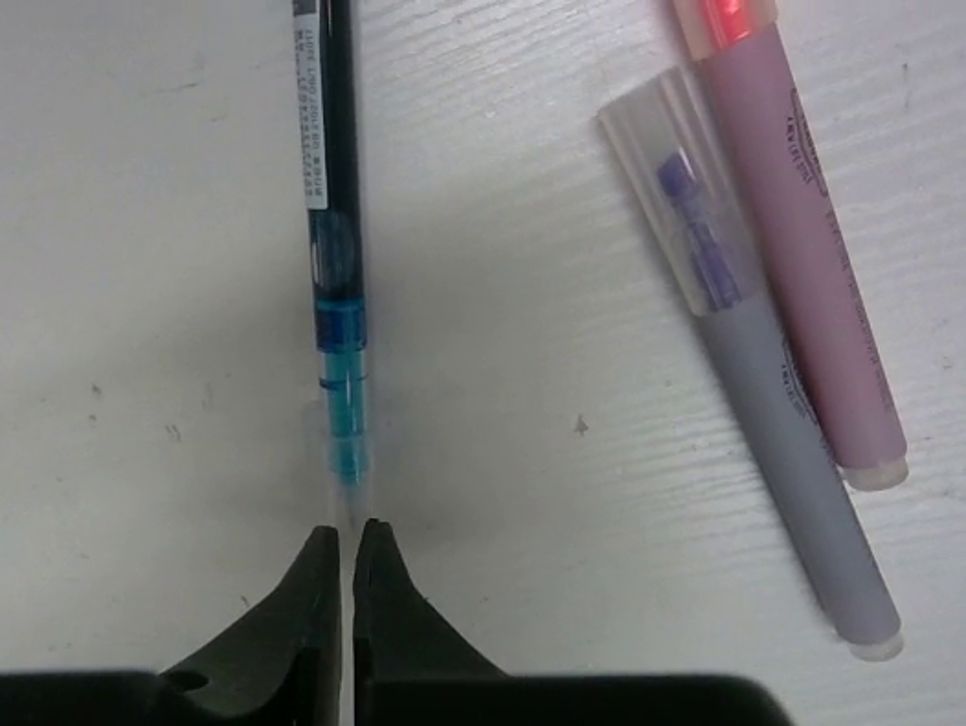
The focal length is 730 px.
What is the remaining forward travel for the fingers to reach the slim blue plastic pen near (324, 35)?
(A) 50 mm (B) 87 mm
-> (A)
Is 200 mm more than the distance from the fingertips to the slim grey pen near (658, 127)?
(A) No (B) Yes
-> (B)
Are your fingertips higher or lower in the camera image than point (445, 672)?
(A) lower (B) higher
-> (B)
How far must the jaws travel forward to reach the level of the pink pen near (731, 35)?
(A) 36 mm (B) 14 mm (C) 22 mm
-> (A)
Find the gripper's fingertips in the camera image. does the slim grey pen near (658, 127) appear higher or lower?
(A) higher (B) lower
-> (A)
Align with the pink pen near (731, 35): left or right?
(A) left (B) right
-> (B)
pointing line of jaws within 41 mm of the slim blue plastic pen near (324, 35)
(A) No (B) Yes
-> (A)
